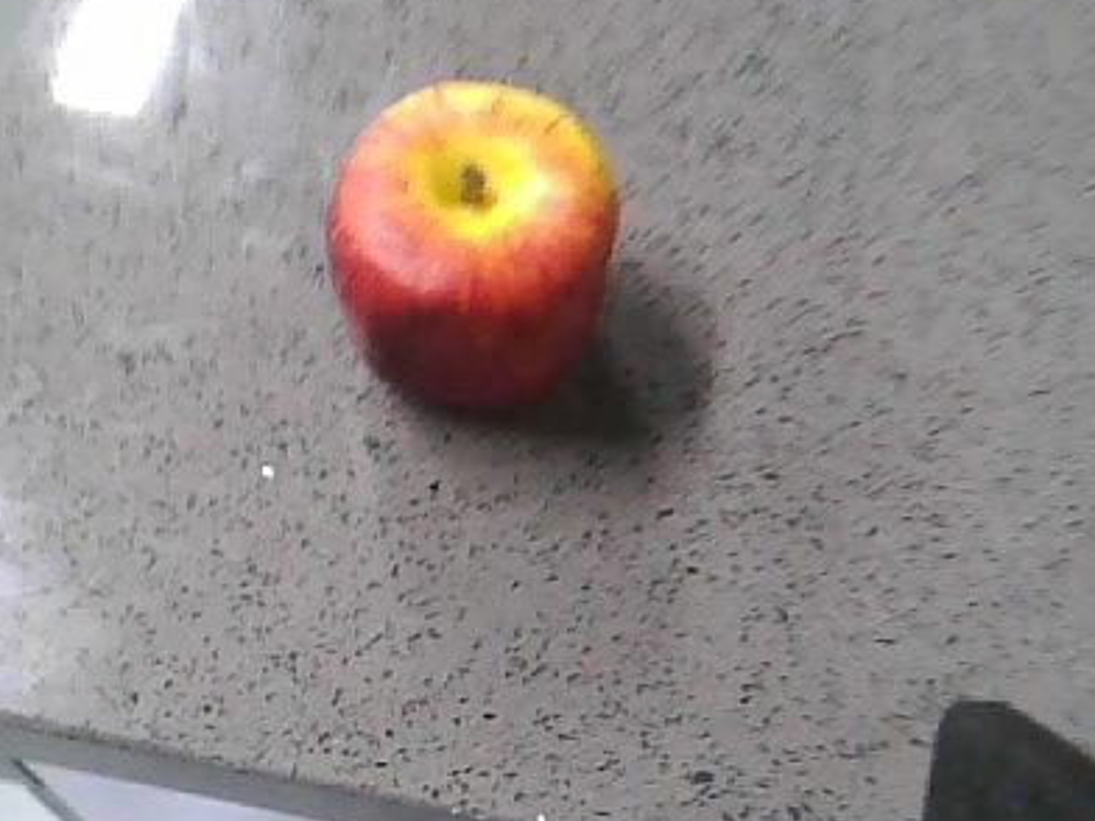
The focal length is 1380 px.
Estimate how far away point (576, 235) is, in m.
0.30
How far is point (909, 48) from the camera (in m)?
0.41
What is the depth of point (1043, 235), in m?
0.38
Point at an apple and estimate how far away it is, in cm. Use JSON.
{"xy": [476, 208], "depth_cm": 30.4}
